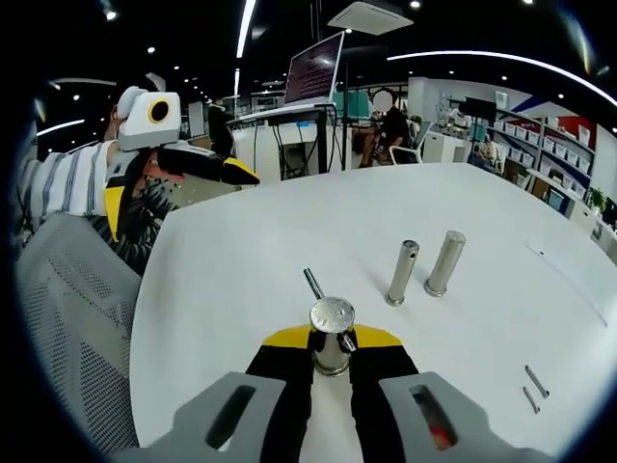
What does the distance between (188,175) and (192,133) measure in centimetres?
602.4

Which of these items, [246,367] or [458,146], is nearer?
[246,367]

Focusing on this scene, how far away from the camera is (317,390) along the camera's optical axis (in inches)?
4.25

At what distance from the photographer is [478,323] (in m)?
0.135

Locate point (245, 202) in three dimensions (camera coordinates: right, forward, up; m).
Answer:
(-0.140, 0.355, 0.062)

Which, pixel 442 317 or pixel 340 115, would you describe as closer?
pixel 442 317

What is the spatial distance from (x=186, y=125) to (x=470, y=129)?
677.4 centimetres

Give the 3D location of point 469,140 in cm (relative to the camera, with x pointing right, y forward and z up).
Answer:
(277.0, 278.0, 178.9)

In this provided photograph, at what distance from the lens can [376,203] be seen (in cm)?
34.1

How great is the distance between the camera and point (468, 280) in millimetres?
182

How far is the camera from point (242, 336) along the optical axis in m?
0.142

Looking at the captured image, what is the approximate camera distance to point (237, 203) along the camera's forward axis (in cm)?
35.6

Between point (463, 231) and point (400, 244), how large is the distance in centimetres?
12.3

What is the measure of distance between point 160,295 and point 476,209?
53.8 centimetres

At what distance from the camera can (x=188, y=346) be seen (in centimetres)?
12.6

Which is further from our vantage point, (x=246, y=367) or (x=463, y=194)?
(x=463, y=194)

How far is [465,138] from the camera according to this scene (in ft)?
10.008

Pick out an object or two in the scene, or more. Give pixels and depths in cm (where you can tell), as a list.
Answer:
- cotter pin (313,282)
- metal pin (332,333): 8.2 cm
